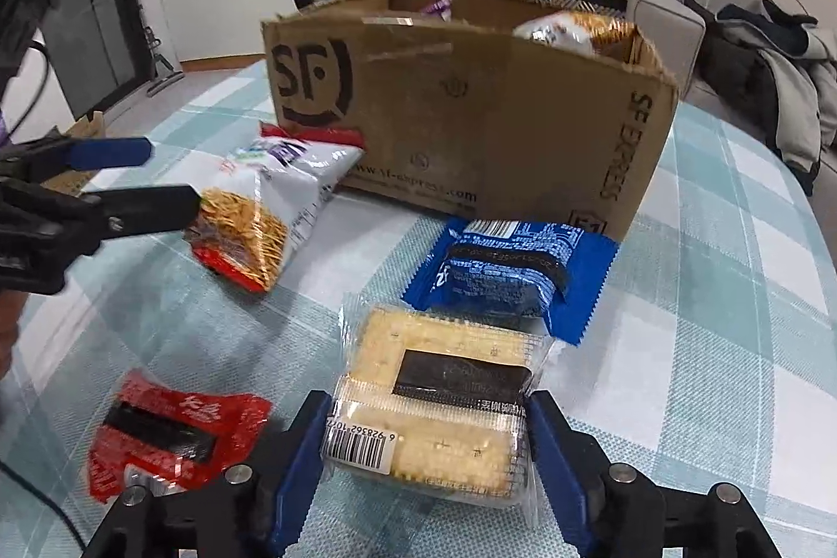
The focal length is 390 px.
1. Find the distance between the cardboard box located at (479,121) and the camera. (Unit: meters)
It's roughly 0.149 m from the lens.
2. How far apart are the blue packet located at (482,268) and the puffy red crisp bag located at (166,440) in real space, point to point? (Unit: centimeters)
Approximately 14.0 cm.
